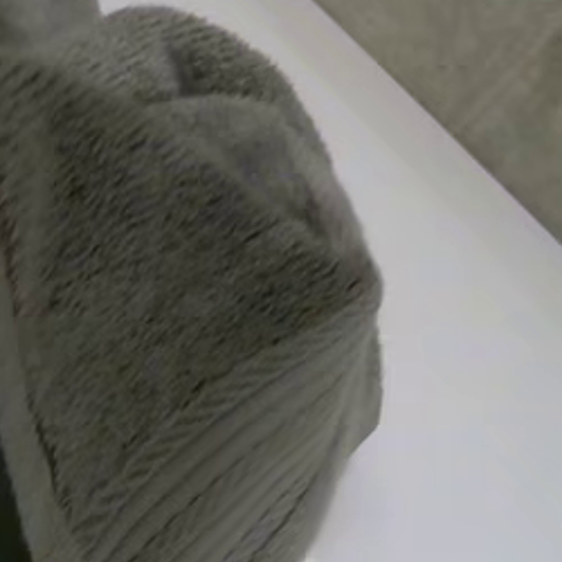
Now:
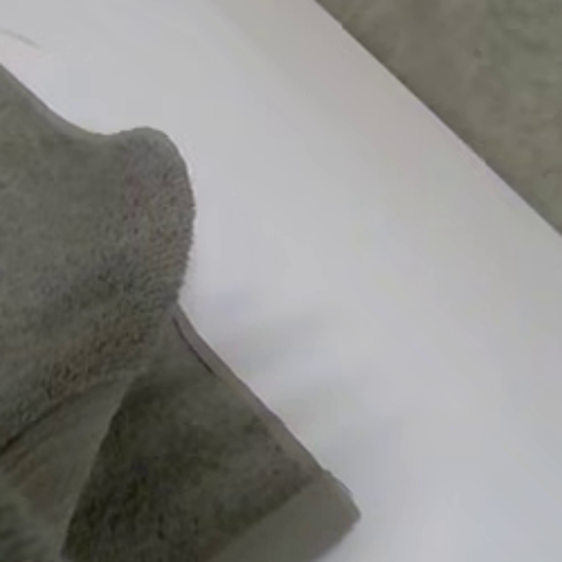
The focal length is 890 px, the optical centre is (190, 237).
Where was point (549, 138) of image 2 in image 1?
out of view
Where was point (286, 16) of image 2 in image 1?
[411, 127]
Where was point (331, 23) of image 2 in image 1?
[444, 133]
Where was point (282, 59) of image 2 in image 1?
[421, 172]
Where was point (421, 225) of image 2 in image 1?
[560, 337]
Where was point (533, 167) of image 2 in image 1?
out of view
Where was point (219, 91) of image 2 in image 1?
[387, 205]
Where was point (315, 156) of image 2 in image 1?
[470, 269]
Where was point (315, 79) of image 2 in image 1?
[449, 192]
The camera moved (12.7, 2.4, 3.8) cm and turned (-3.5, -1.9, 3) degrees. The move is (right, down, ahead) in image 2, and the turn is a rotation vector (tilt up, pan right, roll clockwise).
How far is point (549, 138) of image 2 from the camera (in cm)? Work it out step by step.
In image 1: out of view, so can't triangulate
Depth ≈ 64.6 cm
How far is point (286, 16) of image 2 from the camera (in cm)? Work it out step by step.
In image 1: (411, 127)
Lens distortion: small
Corrected for the turn = (411, 127) rotated by (3.5, 1.9, -3) degrees = (437, 58)
Parallax in x = 437 - 286 = 151 px
Pixels from centre = 437 - 190 = 247 px
Depth = (focal length * move right - pixels from centre * move ahead) / parallax = (890 * 12.7 - 247 * 3.8) / 151 = (11303 - 938.6) / 151 = 10364.4 / 151 = 68.6 cm
